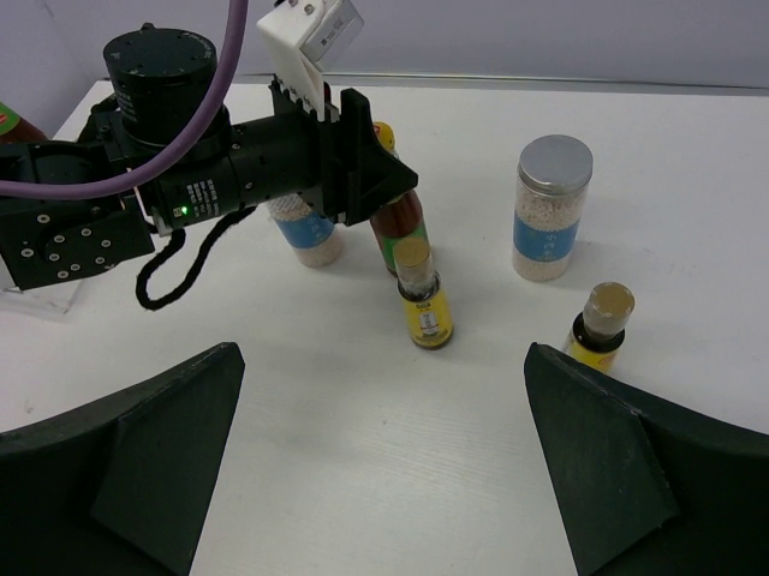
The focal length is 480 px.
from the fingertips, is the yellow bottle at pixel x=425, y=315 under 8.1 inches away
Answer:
nope
